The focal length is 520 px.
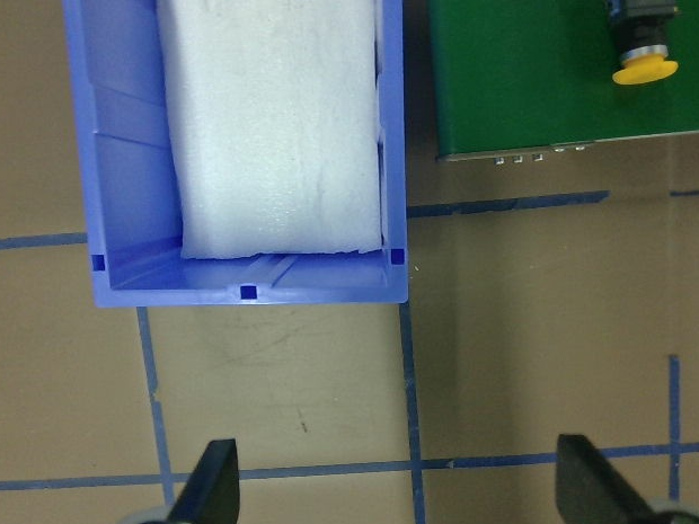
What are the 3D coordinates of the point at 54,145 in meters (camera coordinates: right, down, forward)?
(-0.259, -0.102, 0.460)

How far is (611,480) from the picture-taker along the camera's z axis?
11.8 centimetres

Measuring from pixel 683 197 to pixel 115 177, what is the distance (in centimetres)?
45.4

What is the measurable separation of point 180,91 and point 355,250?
189mm

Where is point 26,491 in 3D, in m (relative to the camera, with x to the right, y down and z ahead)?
(-0.316, 0.225, 0.510)

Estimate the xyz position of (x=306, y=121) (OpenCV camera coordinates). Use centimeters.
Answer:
(-3.5, -11.2, 41.7)

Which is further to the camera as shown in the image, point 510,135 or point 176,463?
point 176,463

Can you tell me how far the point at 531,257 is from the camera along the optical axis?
18.12 inches

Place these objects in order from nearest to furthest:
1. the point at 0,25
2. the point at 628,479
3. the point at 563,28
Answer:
the point at 563,28, the point at 0,25, the point at 628,479

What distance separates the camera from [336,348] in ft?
1.569

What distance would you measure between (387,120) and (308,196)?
12.9 centimetres

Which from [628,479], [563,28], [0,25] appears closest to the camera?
[563,28]

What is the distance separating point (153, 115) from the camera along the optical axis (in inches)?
15.79

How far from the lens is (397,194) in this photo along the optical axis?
318 mm

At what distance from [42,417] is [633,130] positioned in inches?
22.28

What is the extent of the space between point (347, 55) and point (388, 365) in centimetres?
26.8

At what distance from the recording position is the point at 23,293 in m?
0.481

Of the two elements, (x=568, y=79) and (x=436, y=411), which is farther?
(x=436, y=411)

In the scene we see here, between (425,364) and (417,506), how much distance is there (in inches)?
5.57

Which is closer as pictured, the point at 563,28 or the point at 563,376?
the point at 563,28

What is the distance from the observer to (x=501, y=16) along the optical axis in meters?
0.365

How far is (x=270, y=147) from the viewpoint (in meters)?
0.420

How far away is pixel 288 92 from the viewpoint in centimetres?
41.4
